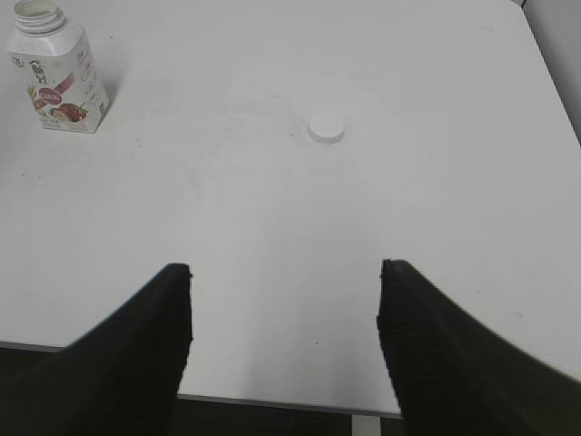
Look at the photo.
**Question:** Sideways, where's the bottle located at 47,45 compared to the fingertips?
**Answer:** Left: 8 inches.

**Question:** Forward distance along the approach axis, fingertips to the bottle located at 47,45?
**Answer:** 12 inches.

**Question:** Figure out if the end effector must move up or down in its own image frame to point at the bottle located at 47,45.
**Answer:** Up.

